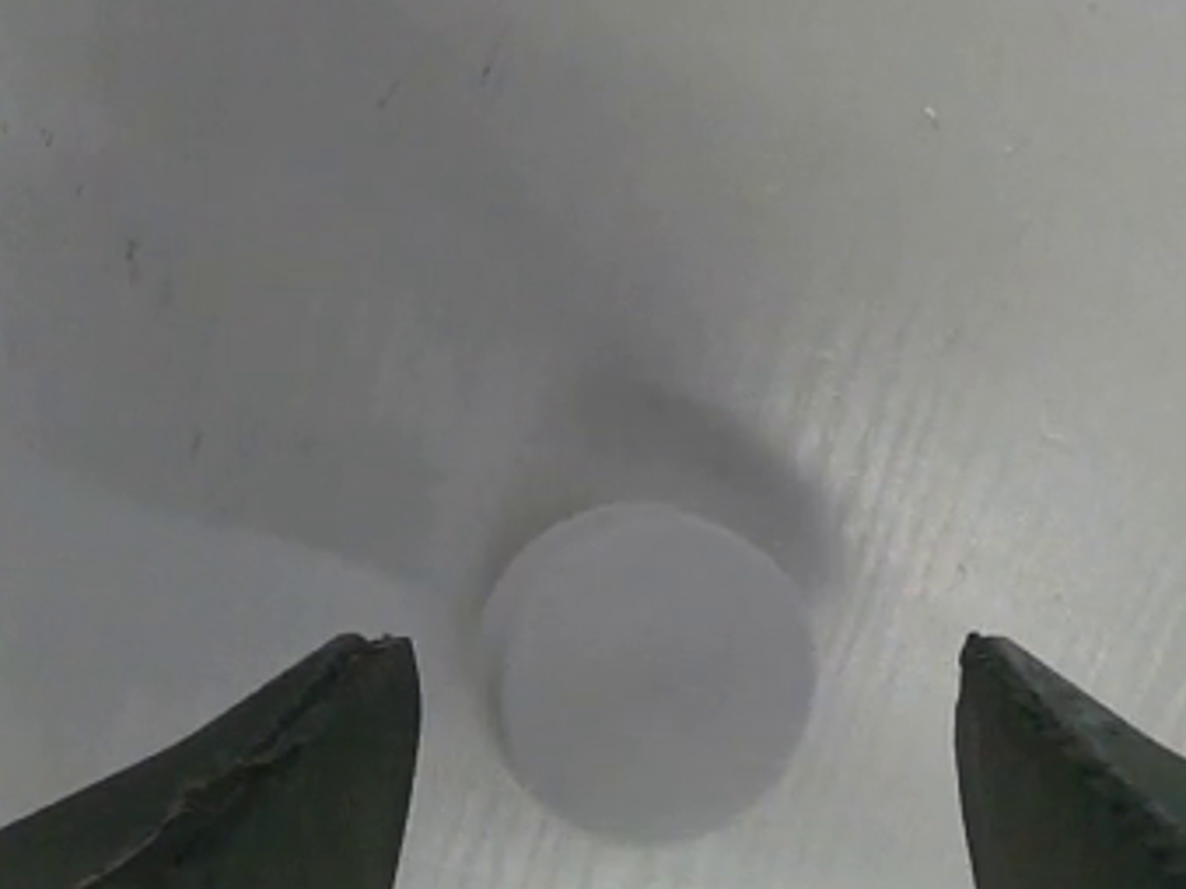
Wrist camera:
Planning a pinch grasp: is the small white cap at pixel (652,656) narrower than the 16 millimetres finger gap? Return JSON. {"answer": false}
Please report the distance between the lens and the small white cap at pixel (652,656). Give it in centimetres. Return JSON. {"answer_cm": 17.1}
